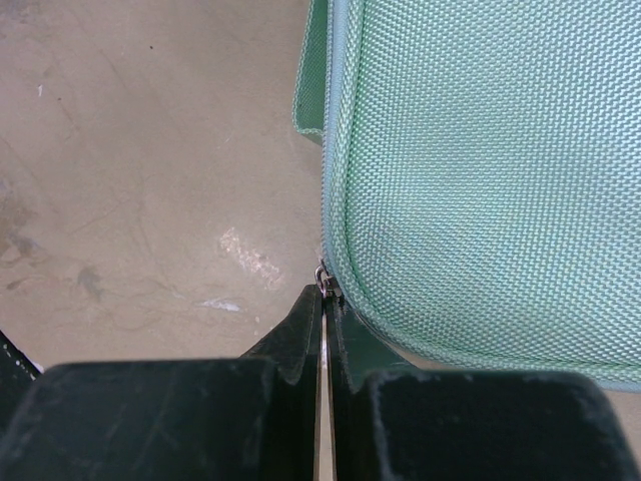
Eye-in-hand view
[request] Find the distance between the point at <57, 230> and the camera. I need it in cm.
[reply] Estimated at 25.6 centimetres.
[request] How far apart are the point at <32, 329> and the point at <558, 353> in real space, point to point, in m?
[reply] My estimate is 0.300 metres.
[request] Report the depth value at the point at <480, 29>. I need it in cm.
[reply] 11.8 centimetres from the camera.
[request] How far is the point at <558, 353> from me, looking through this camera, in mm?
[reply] 112 millimetres or so.
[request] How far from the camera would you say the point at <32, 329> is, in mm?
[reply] 257 millimetres, roughly.
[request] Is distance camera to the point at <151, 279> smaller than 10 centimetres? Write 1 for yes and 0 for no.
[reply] 0
